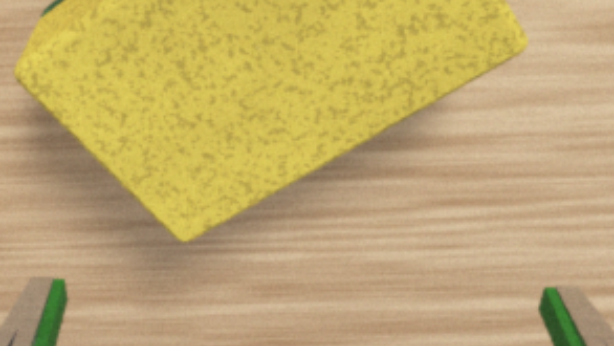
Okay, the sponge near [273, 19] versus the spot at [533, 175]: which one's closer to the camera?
the sponge near [273, 19]
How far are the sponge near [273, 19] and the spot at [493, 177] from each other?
10.0 cm
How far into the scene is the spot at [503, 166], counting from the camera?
23.9 cm
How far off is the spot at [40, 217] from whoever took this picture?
24.0 cm
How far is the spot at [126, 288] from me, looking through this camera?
26.0 cm
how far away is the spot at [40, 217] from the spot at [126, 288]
3.8 cm
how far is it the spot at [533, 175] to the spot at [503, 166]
0.9 cm
